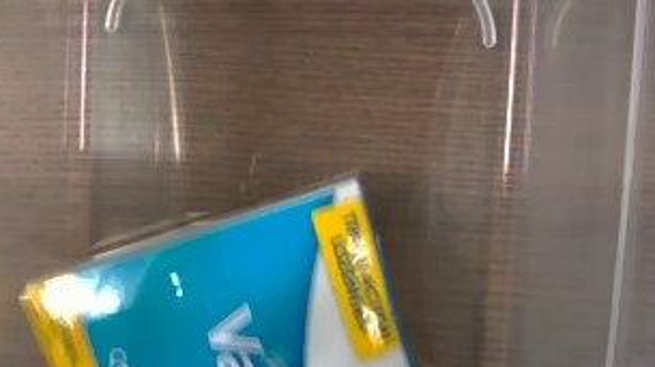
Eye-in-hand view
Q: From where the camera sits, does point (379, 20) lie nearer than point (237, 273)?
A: no
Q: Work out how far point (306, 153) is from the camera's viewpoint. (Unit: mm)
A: 188
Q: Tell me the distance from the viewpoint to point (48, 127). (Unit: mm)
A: 189
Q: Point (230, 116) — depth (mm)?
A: 187
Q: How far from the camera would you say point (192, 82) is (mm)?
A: 186
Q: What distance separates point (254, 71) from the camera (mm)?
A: 186
